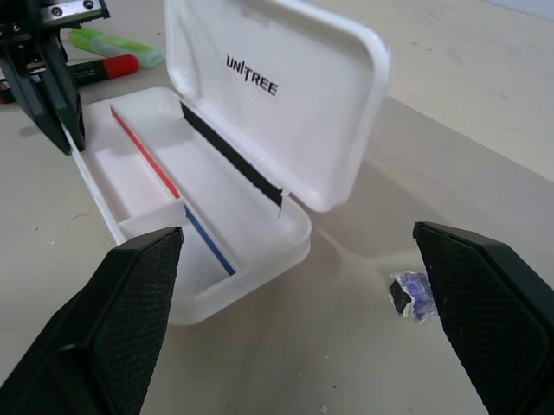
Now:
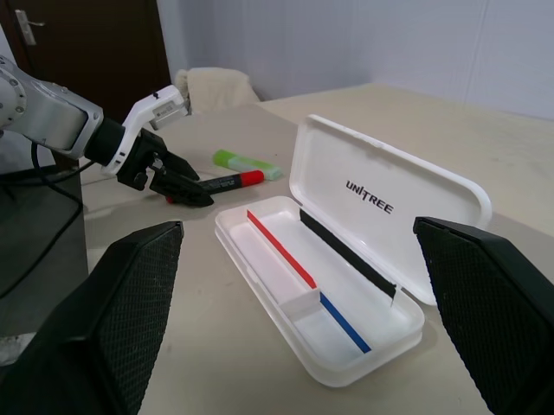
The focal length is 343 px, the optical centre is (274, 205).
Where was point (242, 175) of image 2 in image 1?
[107, 62]
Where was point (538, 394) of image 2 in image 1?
on the gripper
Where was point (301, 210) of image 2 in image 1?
[182, 104]
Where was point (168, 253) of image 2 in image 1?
on the gripper
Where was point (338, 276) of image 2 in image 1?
[218, 183]
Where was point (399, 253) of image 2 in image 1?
[287, 152]
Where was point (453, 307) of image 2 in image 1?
on the gripper
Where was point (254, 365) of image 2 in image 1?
hidden
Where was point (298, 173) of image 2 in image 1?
[170, 52]
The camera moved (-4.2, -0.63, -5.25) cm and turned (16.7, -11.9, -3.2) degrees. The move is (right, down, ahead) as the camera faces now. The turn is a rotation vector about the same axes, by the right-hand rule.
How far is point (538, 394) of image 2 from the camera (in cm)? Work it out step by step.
Match in image 1: it moves with the camera, so can't triangulate
Depth ≈ 6.0 cm
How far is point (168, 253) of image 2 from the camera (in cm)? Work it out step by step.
Match in image 1: it moves with the camera, so can't triangulate
Depth ≈ 8.8 cm
